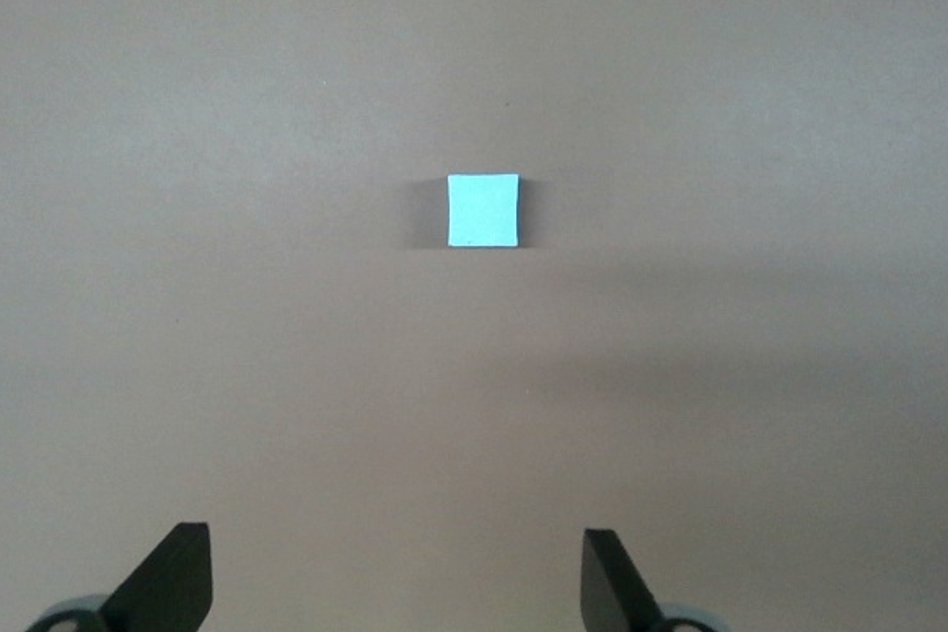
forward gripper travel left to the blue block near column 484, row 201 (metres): 0.384
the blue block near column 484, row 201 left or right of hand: right
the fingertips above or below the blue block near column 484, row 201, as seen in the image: below
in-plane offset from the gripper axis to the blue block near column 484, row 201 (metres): 0.050 to the right, 0.135 up
